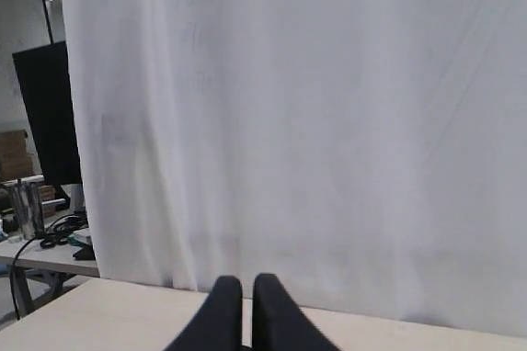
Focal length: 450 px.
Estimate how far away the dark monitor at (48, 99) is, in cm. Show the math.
Real size ≈ 38.6 cm
Edges: (38, 47), (66, 183)
Apparent size = √((66 - 38)² + (183 - 47)²) = 139 px
Distance from the camera = focal length × real size / apparent size = 450 × 38.6 / 139 = 125.0 cm
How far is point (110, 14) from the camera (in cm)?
81.7
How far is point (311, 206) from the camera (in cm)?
74.7
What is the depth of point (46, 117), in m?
1.318
